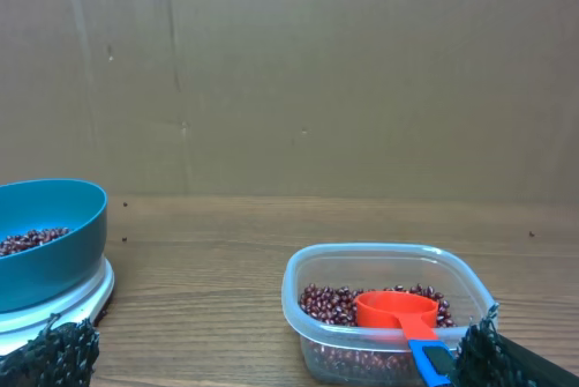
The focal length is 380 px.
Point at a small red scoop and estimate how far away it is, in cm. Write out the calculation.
Location: (384, 313)
Edge pixels: (358, 312), (436, 317)
Apparent size = sqrt((436 - 358)^2 + (317 - 312)^2) = 78 px
Real size ≈ 5.8 cm
Distance from the camera = focal length * real size / apparent size = 380 * 5.8 / 78 = 28.3 cm
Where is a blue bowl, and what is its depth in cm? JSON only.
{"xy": [5, 283], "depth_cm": 28.9}
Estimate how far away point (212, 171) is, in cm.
62.2
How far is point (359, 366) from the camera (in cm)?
27.0
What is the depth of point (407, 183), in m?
0.617
